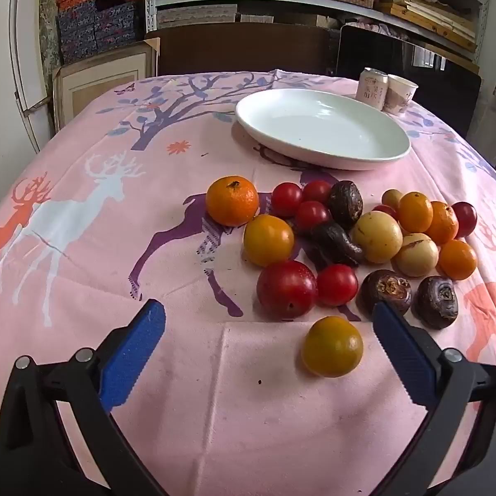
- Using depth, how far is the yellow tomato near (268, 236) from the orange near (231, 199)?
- roughly 47 mm
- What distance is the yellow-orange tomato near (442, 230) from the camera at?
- roughly 203 mm
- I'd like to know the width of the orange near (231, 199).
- roughly 44 mm
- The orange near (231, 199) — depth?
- roughly 199 mm
